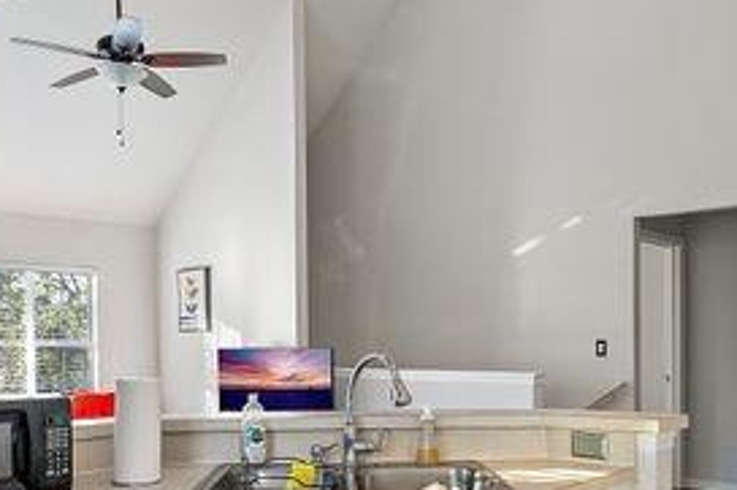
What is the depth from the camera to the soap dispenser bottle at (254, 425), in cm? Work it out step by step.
Edges: (254, 392), (253, 466)
Real size across the line of sight ≈ 21.3 cm
Apparent size = √((254 − 253)² + (466 − 392)²) = 74 px
Focal length ≈ 820 px
Distance from the camera = focal length × real size / apparent size = 820 × 21.3 / 74 = 236.0 cm
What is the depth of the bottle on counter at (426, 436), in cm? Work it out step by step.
Edges: (428, 407), (428, 464)
Real size across the line of sight ≈ 17.1 cm
Apparent size = 464 − 407 = 57 px
Distance from the camera = focal length × real size / apparent size = 820 × 17.1 / 57 = 246.0 cm
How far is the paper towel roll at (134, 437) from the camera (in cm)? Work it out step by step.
Edges: (139, 375), (136, 486)
Real size across the line of sight ≈ 28.4 cm
Apparent size = √((139 − 136)² + (486 − 375)²) = 111 px
Distance from the camera = focal length × real size / apparent size = 820 × 28.4 / 111 = 209.8 cm
